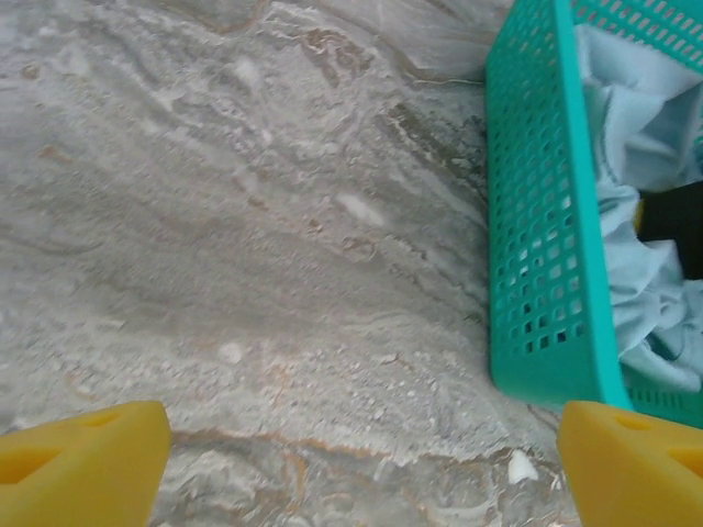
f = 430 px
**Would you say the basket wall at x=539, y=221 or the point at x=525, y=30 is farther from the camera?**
The point at x=525, y=30 is farther.

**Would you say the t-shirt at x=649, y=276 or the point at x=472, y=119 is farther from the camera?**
The point at x=472, y=119 is farther.

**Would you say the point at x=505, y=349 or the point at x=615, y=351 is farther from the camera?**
The point at x=505, y=349 is farther.

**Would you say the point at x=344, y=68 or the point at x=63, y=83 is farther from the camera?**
The point at x=344, y=68 is farther.

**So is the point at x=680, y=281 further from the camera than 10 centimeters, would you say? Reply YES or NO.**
YES.

